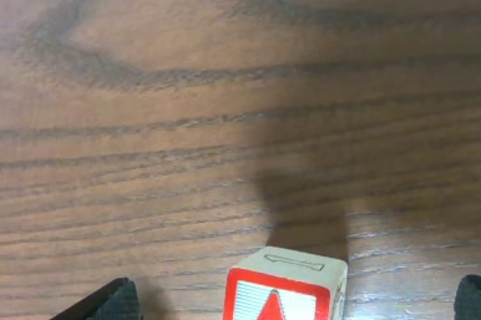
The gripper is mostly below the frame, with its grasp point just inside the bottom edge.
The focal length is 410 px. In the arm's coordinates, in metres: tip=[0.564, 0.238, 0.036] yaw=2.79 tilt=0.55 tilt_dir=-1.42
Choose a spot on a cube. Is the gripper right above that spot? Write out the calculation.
Cube: pixel (285, 283)
Where the gripper would land: (298, 301)
Error right in the picture ≈ -0.004 m
Error up in the picture ≈ 0.004 m
Picture right, in the arm's axes = (cos(yaw), sin(yaw)) = (cos(2.79), sin(2.79)) = (-0.939, 0.344)
Picture up, in the arm's axes = (-sin(yaw), cos(yaw)) = (-0.344, -0.939)
Move = error right · picture right + error up · picture up = -0.004 · (-0.939, 0.344) + 0.004 · (-0.344, -0.939) = (0.002, -0.005) m
Target = tip + move = (0.564, 0.238) + (0.002, -0.005) = (0.566, 0.233) m
Distance to move = √(0.002² + (-0.005)²) = 0.005 m
Lined up (within 0.02 m)? 0.005 < 0.02, so yes
